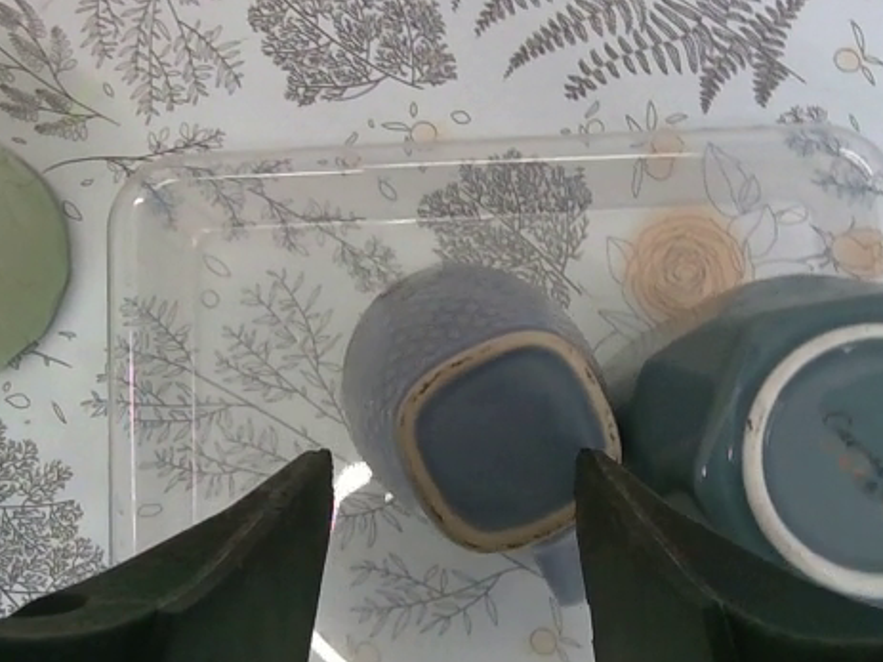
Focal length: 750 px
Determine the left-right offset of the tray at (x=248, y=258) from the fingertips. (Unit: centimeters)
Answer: It's 7.0 centimetres left.
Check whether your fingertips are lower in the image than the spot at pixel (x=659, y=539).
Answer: No.
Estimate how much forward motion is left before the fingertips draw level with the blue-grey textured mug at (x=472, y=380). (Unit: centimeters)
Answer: 1.1 centimetres or so.
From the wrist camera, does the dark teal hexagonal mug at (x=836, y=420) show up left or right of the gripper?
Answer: Going by the photo, right.
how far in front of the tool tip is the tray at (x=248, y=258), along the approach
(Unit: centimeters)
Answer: I'd say 11.0 centimetres.
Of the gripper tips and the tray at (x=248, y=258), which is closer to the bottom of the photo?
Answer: The gripper tips are nearer the bottom of the photo than the tray at (x=248, y=258).
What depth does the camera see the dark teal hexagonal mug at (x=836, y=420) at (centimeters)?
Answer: 12.8 centimetres from the camera.
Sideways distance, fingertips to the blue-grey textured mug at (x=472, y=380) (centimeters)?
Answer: That's 0.4 centimetres right.
